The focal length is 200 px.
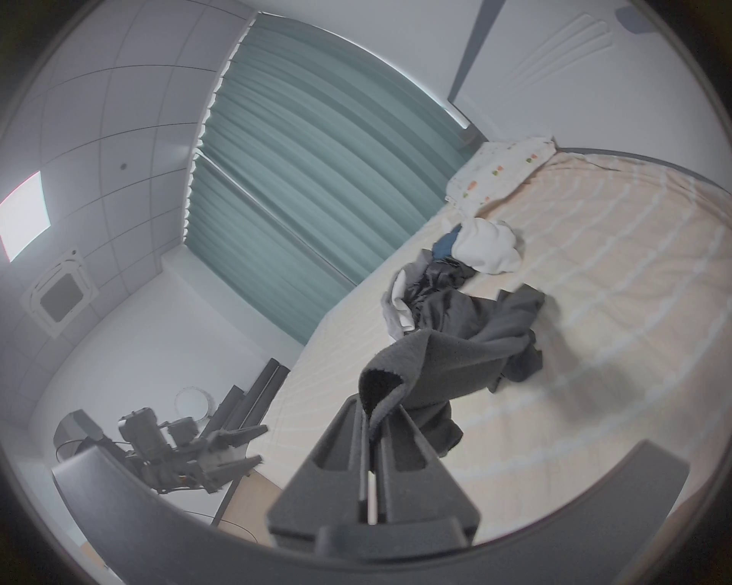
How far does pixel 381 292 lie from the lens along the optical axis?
102.0cm

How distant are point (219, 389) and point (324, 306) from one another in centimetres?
196.3

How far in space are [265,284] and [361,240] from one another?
155.2 centimetres

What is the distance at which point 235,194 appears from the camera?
183.7 cm

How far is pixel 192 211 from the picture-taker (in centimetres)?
212.2

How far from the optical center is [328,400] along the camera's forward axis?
0.656 metres

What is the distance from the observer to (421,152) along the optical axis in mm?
1287

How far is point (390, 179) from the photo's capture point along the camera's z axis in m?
1.461

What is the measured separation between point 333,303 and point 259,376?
4.981ft

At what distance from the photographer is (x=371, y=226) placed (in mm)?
1741

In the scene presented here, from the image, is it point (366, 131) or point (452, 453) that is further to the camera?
point (366, 131)

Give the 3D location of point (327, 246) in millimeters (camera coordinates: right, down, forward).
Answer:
(-382, -475, 1973)

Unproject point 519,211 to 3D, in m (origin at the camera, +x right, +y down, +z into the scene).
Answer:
(0.450, -0.239, 0.460)

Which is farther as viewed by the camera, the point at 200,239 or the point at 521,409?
the point at 200,239

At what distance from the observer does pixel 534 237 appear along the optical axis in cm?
35.6

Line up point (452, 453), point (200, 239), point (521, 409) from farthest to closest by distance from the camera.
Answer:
point (200, 239), point (452, 453), point (521, 409)

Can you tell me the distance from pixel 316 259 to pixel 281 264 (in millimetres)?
498

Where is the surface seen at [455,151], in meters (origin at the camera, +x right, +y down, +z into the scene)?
(0.688, -1.071, 1.217)

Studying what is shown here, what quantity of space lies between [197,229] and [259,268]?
126.0 centimetres

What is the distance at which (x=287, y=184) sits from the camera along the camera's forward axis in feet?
5.460

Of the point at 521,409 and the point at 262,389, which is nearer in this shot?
the point at 521,409

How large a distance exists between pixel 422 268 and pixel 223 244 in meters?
2.811

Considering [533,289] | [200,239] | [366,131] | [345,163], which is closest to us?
[533,289]
